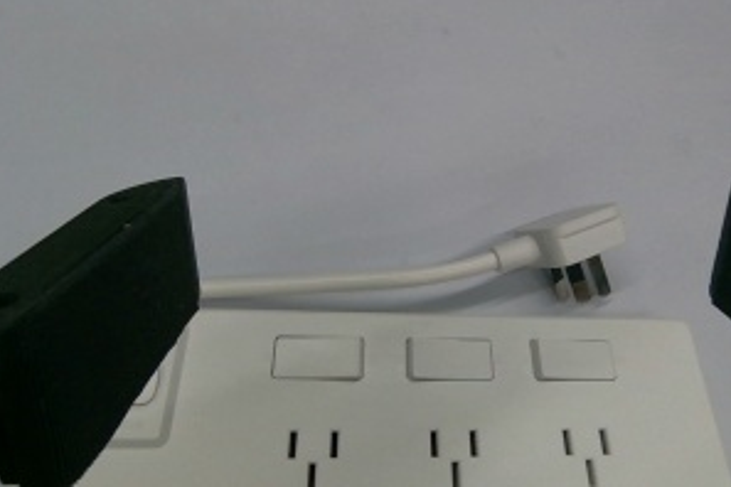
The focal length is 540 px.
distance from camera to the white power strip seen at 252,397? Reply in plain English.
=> The white power strip seen at 252,397 has a depth from the camera of 0.169 m.
